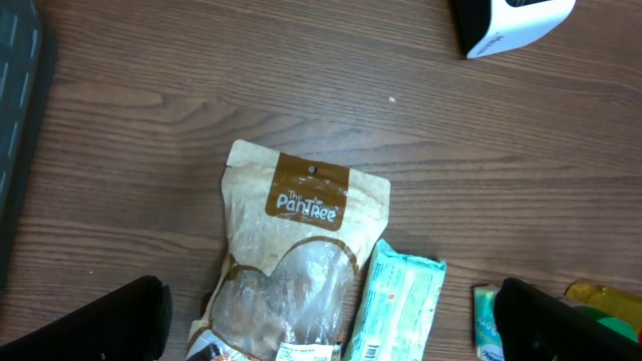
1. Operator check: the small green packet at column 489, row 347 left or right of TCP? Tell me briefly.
Right.
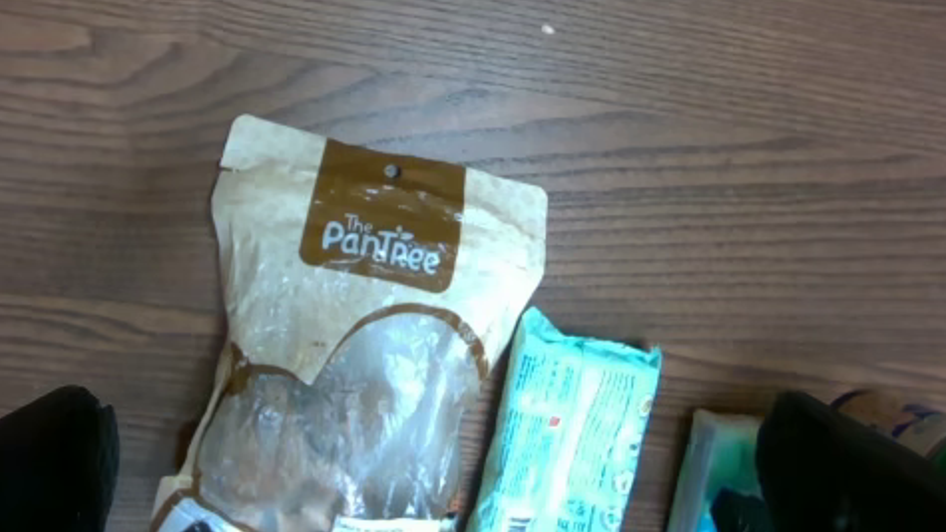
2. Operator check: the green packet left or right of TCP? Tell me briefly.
Right.
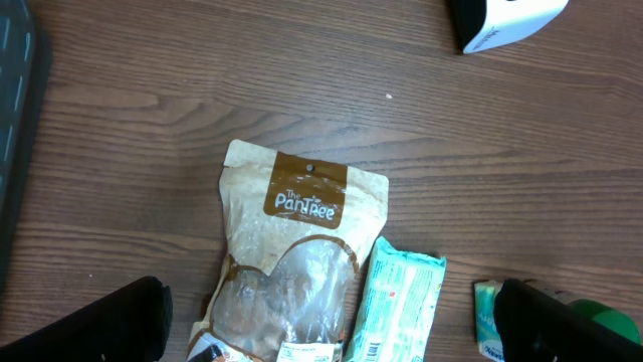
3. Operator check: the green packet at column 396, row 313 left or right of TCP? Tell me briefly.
Right.
